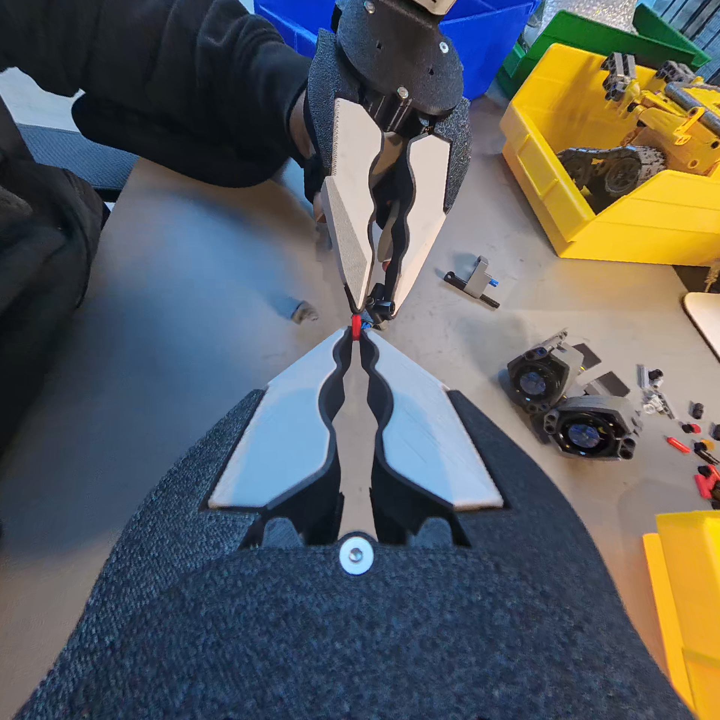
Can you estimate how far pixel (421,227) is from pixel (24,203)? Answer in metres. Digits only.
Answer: 0.201
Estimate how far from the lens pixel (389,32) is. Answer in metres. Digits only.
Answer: 0.153
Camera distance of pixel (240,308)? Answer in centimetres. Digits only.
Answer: 21.6
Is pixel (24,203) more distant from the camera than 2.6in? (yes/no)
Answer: yes
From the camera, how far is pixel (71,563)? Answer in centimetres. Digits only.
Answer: 13.9
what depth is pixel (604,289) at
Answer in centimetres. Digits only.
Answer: 31.6
